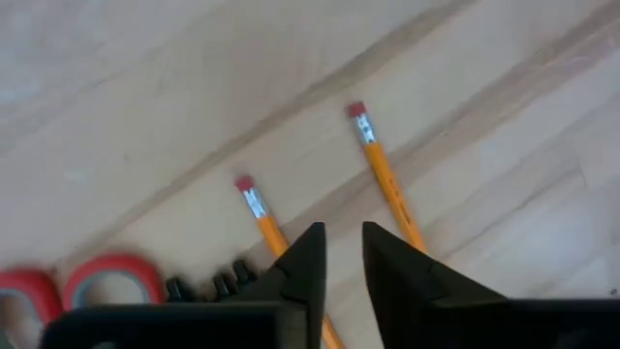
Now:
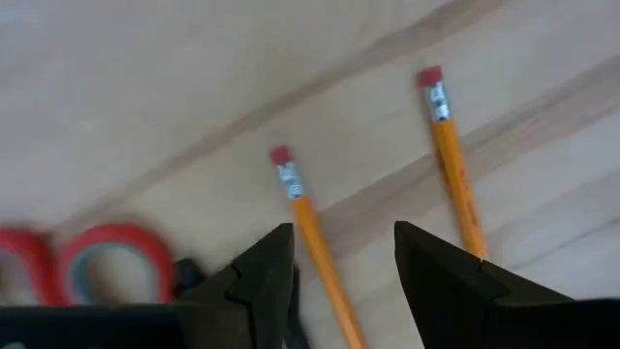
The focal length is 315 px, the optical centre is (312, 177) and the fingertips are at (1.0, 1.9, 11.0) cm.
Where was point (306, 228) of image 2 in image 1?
[271, 240]
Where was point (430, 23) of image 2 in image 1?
[350, 69]
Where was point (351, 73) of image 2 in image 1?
[293, 112]
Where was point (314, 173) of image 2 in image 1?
[274, 194]
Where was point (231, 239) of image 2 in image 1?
[210, 257]
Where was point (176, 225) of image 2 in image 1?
[162, 250]
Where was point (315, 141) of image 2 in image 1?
[272, 168]
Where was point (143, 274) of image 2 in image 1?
[138, 294]
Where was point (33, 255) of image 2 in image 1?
[38, 289]
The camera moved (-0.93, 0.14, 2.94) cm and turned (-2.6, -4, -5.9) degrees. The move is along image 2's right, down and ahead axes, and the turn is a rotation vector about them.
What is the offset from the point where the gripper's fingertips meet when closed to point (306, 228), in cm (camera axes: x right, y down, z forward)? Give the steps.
Match in image 1: (271, 240)
Lens distortion: small
With the camera's turn undone = (271, 240) rotated by (2.6, 4, 5.9) degrees = (288, 222)
Shift in x = 288 - 306 = -18 px
Pixels from centre = 288 - 312 = -24 px
Depth = (focal length · move right - pixels from centre · move ahead) / shift = (315 · (-0.93) - (-24) · 2.94) / (-18) = (-292.95 - (-70.56)) / (-18) = -222.39 / (-18) = 12.4 cm
Right of the camera = (x - centre x) · depth / focal length = (306 - 312) · 12.4 / 315 = -0.2 cm
Down from the camera = (y - centre y) · depth / focal length = (228 - 177) · 12.4 / 315 = 2.0 cm
Offset = (right, down, depth) - fingertips = (-0.2, 2.0, 12.4) - (1.0, 1.9, 11.0) = (-1.2, 0.1, 1.4) cm
If I closed now, would that point be between the fingertips? maybe
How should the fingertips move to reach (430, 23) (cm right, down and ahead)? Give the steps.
Match in image 1: (350, 69)
Lens distortion: small
With the camera's turn undone = (350, 69) rotated by (2.6, 4, 5.9) degrees = (385, 57)
Shift in x = 385 - 430 = -45 px
Pixels from centre = 385 - 312 = 73 px
Depth = (focal length · move right - pixels from centre · move ahead) / shift = (315 · (-0.93) - 73 · 2.94) / (-45) = (-292.95 - 214.62) / (-45) = -507.57 / (-45) = 11.3 cm
Right of the camera = (x - centre x) · depth / focal length = (430 - 312) · 11.3 / 315 = 4.2 cm
Down from the camera = (y - centre y) · depth / focal length = (23 - 177) · 11.3 / 315 = -5.5 cm
Offset = (right, down, depth) - fingertips = (4.2, -5.5, 11.3) - (1.0, 1.9, 11.0) = (3.2, -7.4, 0.3) cm
If I closed now, would that point be between the fingertips? no
